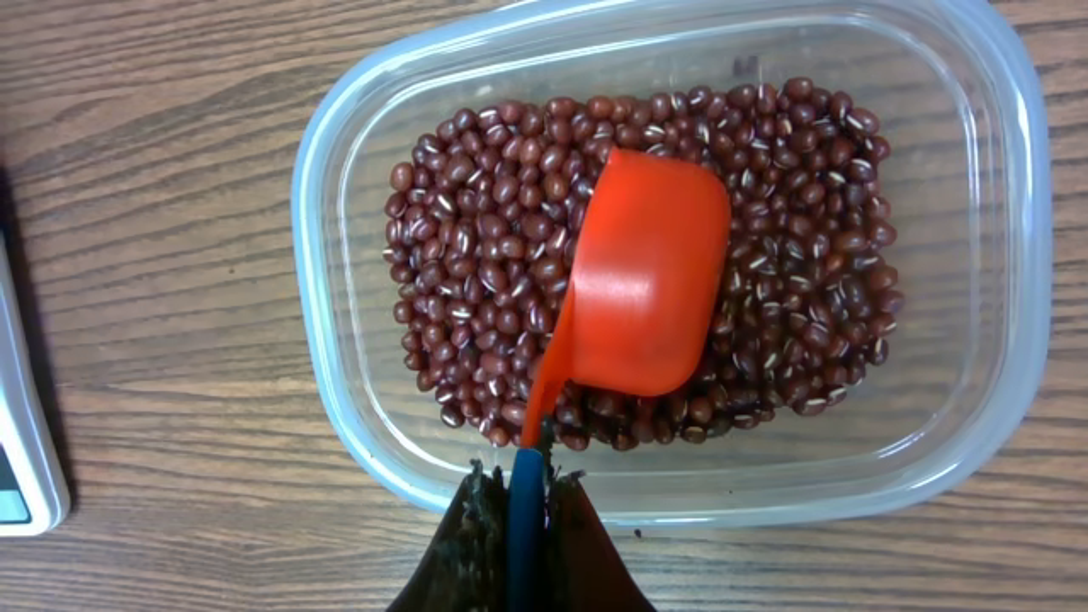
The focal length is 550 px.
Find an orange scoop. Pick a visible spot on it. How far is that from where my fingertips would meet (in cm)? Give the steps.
Where the fingertips would meet: pixel (538, 506), depth ≈ 9.5 cm
Orange scoop: pixel (629, 337), depth ≈ 12.5 cm
Forward = object depth − fingertip depth = 12.5 − 9.5 = 3.0 cm
Right of the fingertips ≈ 2.0 cm
Down from the fingertips ≈ -2.7 cm
Total distance = √(forward² + right² + down²) = √(3.0² + 2.0² + (-2.7)²) = 4.5 cm
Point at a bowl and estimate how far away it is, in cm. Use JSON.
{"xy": [927, 58], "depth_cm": 16.6}
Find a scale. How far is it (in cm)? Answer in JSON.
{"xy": [36, 502], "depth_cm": 23.4}
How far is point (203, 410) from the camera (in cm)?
23.1
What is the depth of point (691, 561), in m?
0.201
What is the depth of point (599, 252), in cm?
12.3
